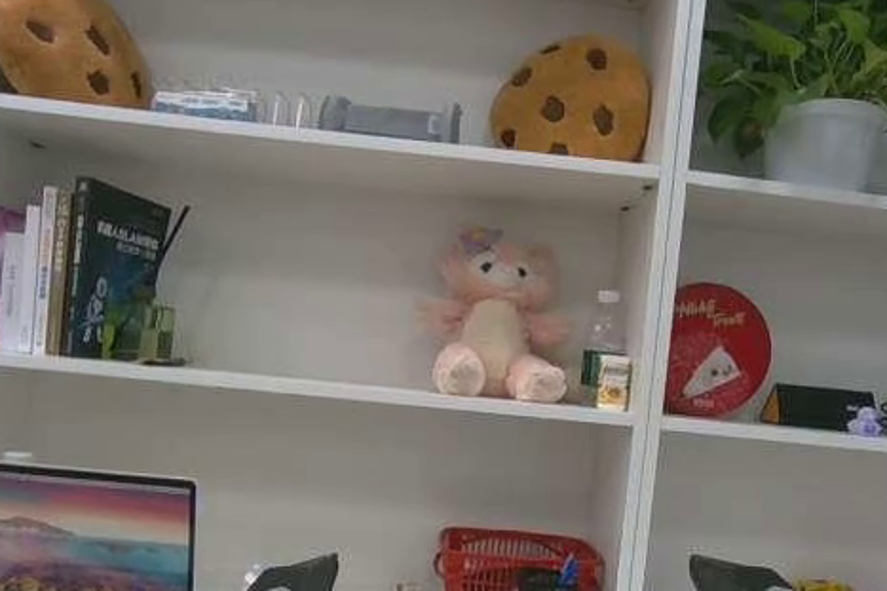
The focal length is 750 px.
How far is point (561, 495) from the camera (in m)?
1.282
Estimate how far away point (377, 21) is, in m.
1.223
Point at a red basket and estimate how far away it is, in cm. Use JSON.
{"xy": [477, 563], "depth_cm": 109.7}
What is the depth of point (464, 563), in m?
1.099
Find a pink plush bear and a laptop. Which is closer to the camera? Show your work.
Pink plush bear: pixel (502, 284), depth ~ 115.0 cm
Laptop: pixel (73, 555), depth ~ 93.1 cm
Compare the depths: 93.1 < 115.0
Closer: laptop
